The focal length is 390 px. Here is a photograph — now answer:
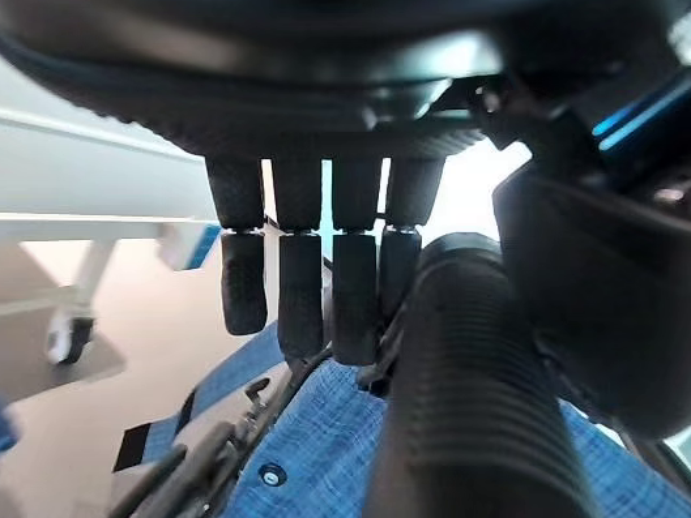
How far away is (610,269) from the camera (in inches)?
2.31

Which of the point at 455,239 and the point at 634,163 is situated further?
the point at 455,239

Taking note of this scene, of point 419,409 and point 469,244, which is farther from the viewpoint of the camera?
point 469,244

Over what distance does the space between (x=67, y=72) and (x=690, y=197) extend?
8.5 centimetres

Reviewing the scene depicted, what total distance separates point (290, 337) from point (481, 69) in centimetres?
9.1

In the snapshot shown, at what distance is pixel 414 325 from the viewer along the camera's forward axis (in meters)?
0.07

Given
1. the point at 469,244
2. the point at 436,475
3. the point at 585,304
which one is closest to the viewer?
the point at 436,475

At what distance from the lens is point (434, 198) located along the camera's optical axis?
0.12 m

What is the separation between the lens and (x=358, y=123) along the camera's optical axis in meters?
0.07

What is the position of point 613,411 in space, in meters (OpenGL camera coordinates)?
(0.047, -0.027, -0.068)

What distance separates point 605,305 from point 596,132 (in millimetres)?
26

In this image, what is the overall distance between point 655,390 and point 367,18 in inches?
2.69

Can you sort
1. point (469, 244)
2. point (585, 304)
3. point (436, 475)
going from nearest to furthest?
1. point (436, 475)
2. point (585, 304)
3. point (469, 244)

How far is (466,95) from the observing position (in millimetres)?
65

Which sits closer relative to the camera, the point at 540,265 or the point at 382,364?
the point at 540,265

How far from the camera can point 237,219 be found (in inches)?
4.71

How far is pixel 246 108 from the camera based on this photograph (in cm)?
6.2

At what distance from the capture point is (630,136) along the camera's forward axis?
55 mm

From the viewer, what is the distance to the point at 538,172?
0.06 meters

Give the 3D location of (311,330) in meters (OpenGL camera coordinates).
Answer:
(-0.011, -0.023, -0.123)

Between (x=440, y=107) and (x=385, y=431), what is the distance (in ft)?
0.17

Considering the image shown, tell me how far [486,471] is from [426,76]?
50 millimetres

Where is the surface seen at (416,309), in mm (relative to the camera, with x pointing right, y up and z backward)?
(13, -10, -75)
